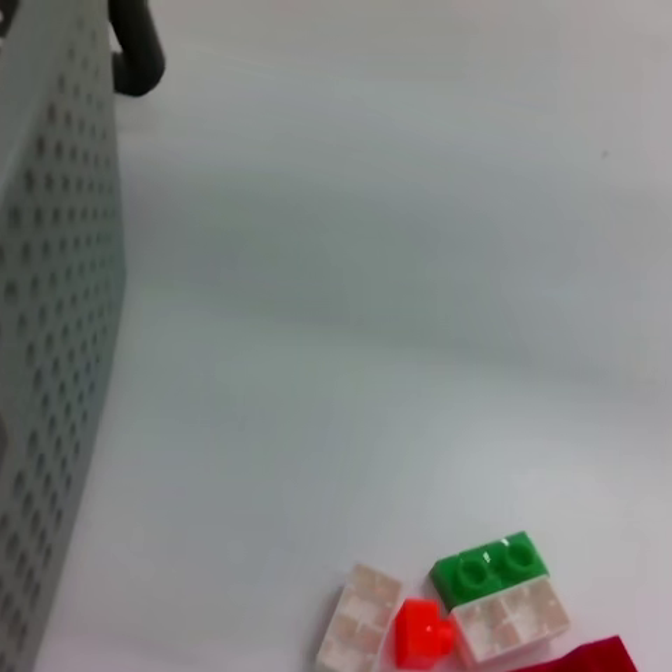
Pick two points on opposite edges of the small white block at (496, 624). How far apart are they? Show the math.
Actual size ≈ 3.3 cm
Edges: (458, 639), (561, 602)
Size in the image = √((561 - 458)² + (639 - 602)²) = 109 px
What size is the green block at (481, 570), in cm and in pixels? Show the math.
Actual size ≈ 3.2 cm
Edges: (435, 588), (536, 551)
Size in the image = √((536 - 435)² + (588 - 551)²) = 108 px
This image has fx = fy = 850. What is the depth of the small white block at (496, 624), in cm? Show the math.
Depth = focal length × actual size / size in the image = 850 × 3.3 / 109 = 25.7 cm
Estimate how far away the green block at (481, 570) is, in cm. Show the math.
Depth = focal length × actual size / size in the image = 850 × 3.2 / 108 = 25.2 cm
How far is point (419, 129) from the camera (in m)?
0.379
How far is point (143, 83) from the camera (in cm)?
34.5
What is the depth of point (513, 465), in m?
0.283
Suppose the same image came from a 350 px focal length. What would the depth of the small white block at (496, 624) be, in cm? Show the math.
Depth = focal length × actual size / size in the image = 350 × 3.3 / 109 = 10.6 cm
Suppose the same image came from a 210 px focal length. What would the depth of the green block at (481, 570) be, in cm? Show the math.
Depth = focal length × actual size / size in the image = 210 × 3.2 / 108 = 6.2 cm
